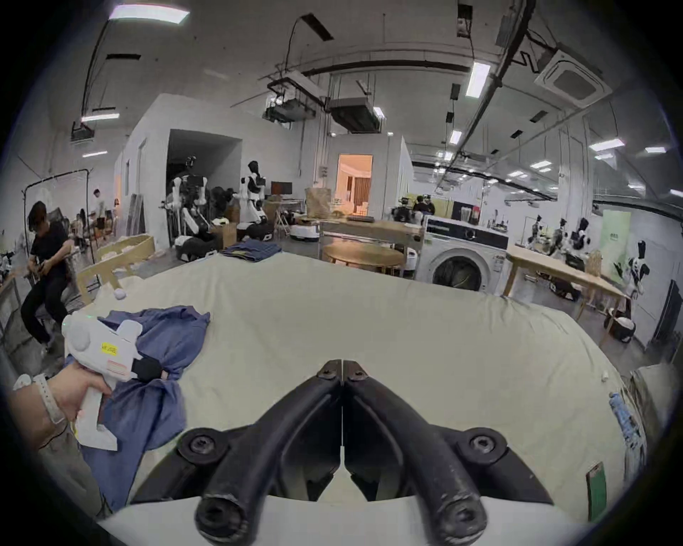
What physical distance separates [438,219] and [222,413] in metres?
1.36

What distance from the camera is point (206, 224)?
2.44 m

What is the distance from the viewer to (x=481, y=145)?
5741mm

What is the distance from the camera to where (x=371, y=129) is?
4.97 meters

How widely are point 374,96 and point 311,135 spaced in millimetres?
2992

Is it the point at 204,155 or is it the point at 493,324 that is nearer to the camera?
the point at 493,324

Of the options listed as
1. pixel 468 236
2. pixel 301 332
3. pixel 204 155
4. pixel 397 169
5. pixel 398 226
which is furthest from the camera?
pixel 397 169

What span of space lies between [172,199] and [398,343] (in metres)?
3.26

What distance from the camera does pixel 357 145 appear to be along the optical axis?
5.46 m

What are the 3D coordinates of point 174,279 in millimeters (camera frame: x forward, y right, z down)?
(640, -676, 27)

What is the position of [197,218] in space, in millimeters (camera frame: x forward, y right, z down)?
(2358, -2068, -791)

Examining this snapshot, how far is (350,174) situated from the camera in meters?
6.10

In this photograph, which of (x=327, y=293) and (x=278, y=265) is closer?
(x=327, y=293)

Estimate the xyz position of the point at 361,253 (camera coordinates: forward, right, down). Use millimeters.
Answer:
(1822, 182, -181)

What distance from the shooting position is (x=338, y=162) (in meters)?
5.82

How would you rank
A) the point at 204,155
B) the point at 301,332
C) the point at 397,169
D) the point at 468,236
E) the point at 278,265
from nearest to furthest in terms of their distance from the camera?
1. the point at 301,332
2. the point at 278,265
3. the point at 468,236
4. the point at 204,155
5. the point at 397,169

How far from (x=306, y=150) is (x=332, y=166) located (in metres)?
1.00

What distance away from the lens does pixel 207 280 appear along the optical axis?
671 mm

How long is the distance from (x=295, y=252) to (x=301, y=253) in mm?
128

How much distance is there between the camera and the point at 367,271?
3.172ft

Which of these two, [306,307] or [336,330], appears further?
[306,307]

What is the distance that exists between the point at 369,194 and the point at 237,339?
620.6 cm

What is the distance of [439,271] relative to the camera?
4.186 ft
